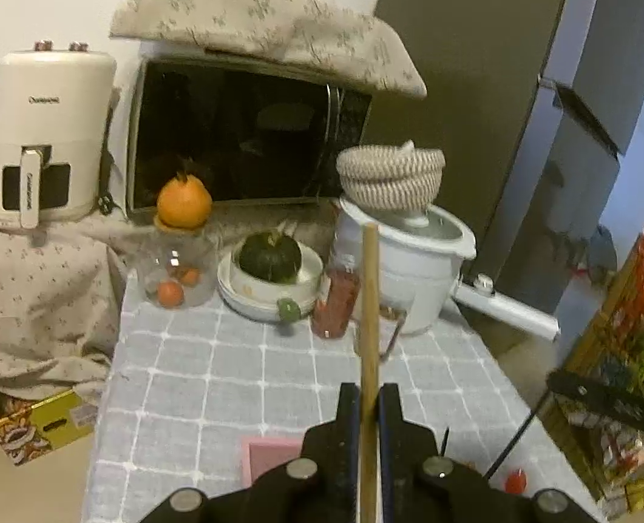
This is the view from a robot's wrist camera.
**Question:** How much distance separates the camera from point (186, 286)? (in centimeters)
**Answer:** 57.2 cm

**Question:** Tell me which of point (273, 206) and point (413, 328) sits nearer to the lens.
**Answer:** point (413, 328)

**Question:** What is the Euclidean distance between point (517, 61) and point (539, 225)? (in centimeters)
**Answer:** 36.8 cm

